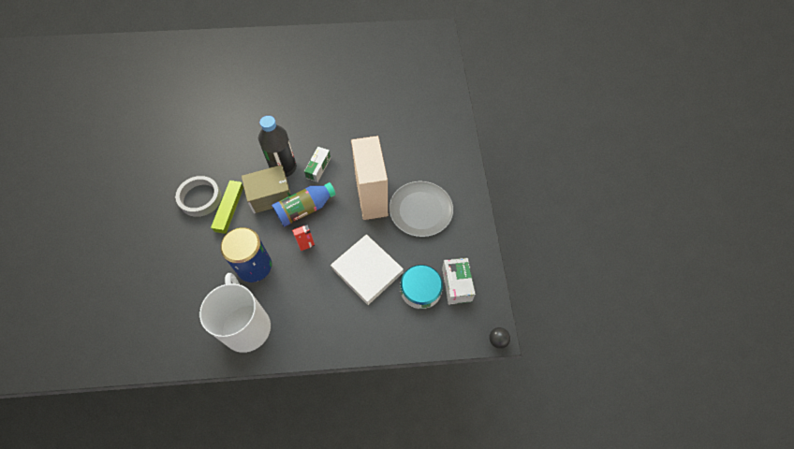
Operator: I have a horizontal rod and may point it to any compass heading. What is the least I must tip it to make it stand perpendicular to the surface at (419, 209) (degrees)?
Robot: roughly 90 deg
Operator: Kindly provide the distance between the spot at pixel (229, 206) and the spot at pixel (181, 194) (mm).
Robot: roughly 119 millimeters
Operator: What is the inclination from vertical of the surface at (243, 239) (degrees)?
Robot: roughly 90 deg
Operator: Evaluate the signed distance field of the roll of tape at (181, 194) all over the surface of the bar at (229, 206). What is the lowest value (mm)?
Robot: roughly 13 millimeters
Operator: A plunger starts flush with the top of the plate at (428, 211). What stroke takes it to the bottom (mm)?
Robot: roughly 10 millimeters
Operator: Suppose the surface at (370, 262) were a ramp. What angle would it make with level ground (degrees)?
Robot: roughly 0 deg
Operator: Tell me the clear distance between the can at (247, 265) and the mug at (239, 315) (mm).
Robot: roughly 12 millimeters
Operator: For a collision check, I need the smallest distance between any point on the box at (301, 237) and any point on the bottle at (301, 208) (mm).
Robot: roughly 48 millimeters
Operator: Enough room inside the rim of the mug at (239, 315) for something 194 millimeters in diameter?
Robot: nope
